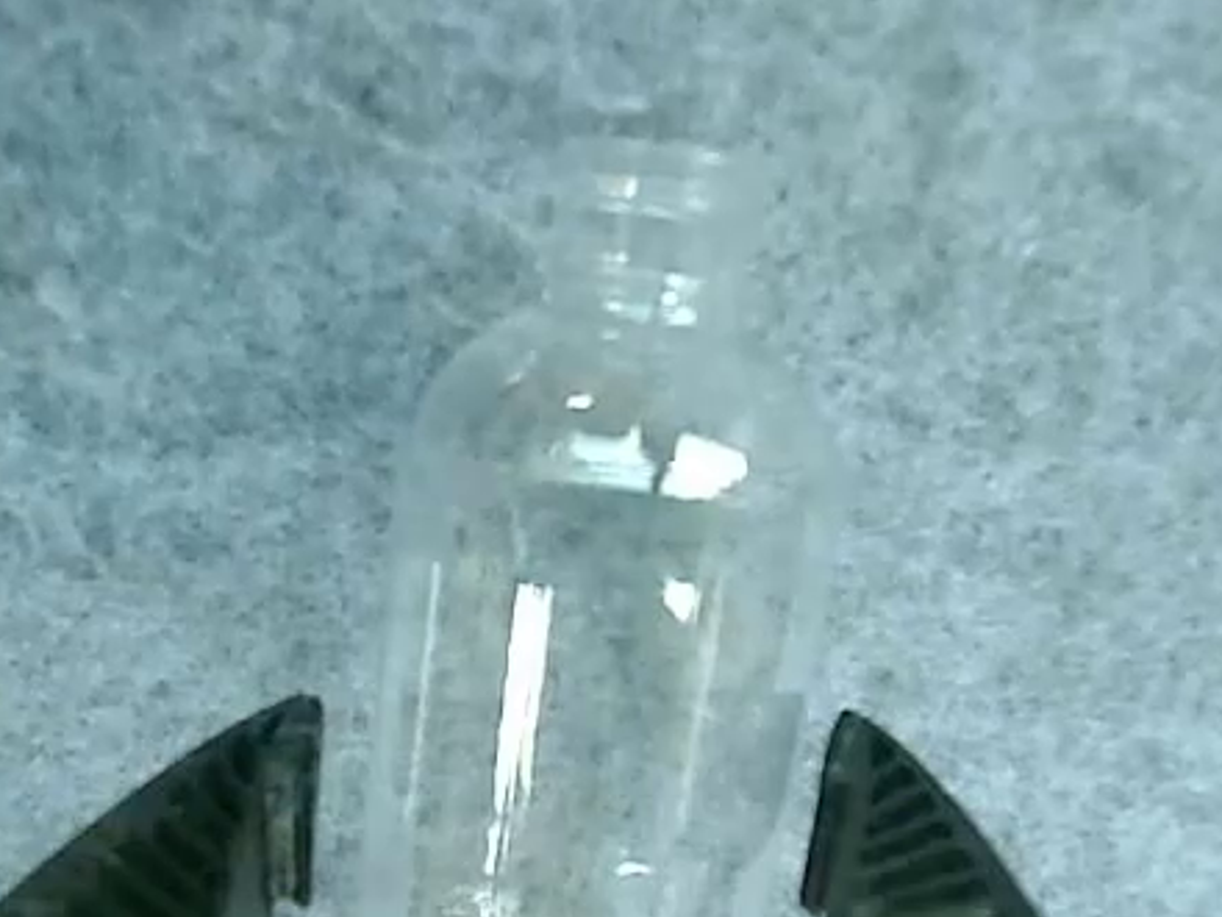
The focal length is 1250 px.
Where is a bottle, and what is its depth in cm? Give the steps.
Pixel: (609, 568)
Edges: (388, 646), (800, 687)
Apparent size = √((800 - 388)² + (687 - 646)²) = 414 px
Real size ≈ 4.8 cm
Distance from the camera = focal length × real size / apparent size = 1250 × 4.8 / 414 = 14.5 cm
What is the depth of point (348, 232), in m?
0.126
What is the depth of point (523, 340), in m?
0.131
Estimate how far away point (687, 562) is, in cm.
13.9
